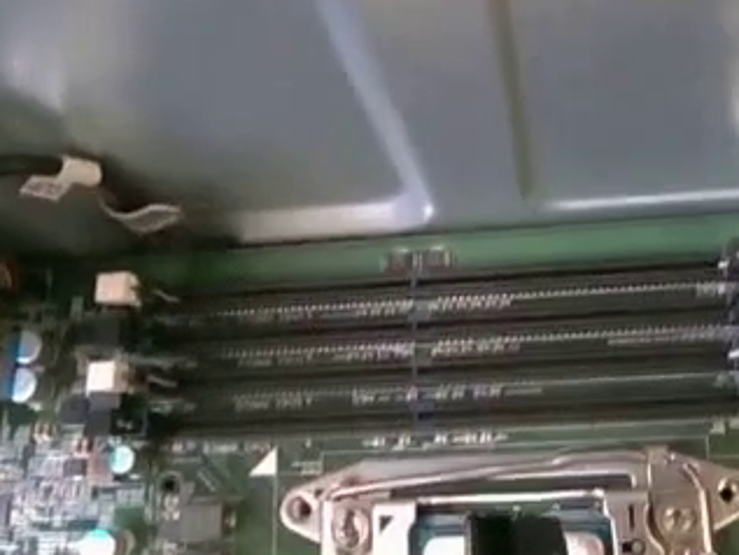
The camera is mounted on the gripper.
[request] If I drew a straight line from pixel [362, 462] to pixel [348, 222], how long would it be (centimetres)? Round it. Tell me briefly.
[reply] 6 centimetres or so.
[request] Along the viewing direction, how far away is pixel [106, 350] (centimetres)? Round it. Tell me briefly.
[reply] Pixel [106, 350] sits about 22 centimetres away.
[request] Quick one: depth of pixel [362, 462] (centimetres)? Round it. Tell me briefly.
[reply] It's 21 centimetres away.
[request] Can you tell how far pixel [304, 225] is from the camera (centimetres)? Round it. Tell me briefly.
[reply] The camera is 22 centimetres from pixel [304, 225].
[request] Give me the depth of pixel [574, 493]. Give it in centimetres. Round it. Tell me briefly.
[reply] Roughly 19 centimetres from the viewpoint.
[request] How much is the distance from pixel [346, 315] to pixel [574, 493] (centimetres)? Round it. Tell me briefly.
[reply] Approximately 7 centimetres.
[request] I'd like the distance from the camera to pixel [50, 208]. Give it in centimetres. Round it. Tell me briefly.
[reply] I'd estimate 21 centimetres.
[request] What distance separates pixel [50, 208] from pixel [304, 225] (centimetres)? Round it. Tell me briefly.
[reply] My estimate is 6 centimetres.
